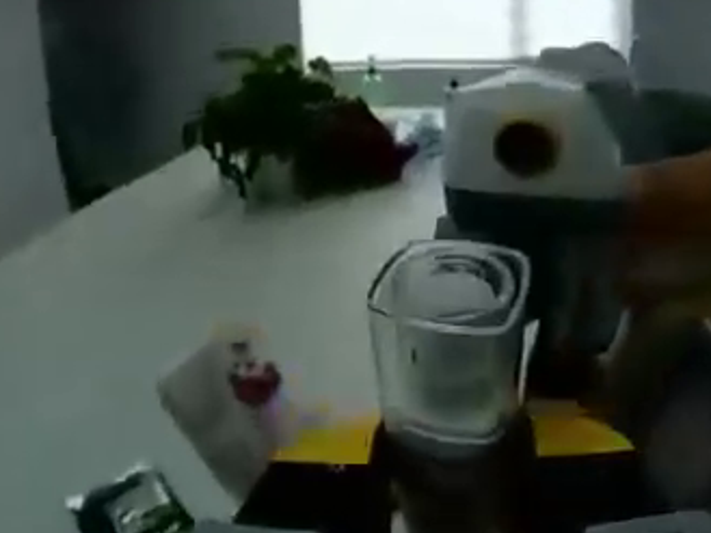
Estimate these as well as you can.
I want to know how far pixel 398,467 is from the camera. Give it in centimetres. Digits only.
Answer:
10.8
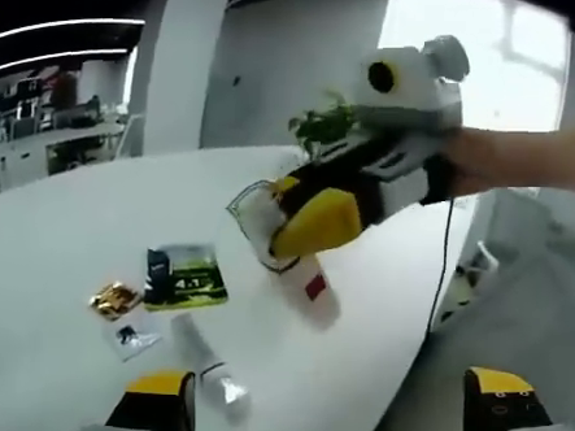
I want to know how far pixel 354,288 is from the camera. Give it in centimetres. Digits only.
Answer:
41.8
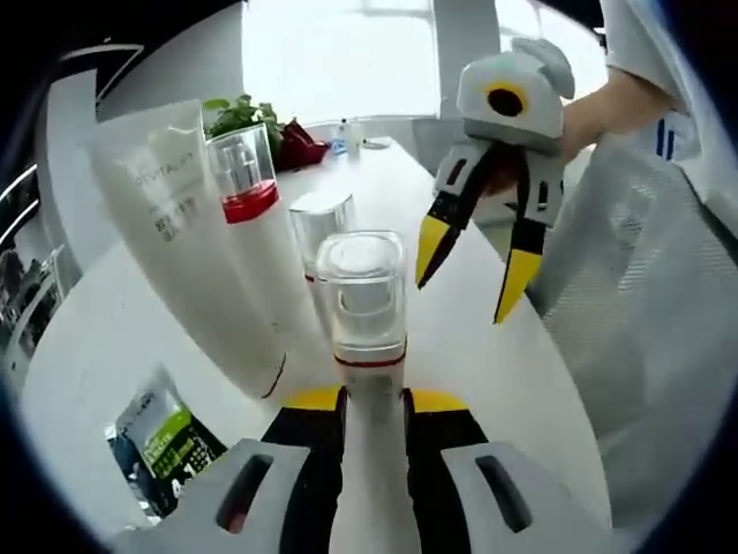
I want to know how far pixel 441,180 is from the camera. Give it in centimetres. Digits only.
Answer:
16.9
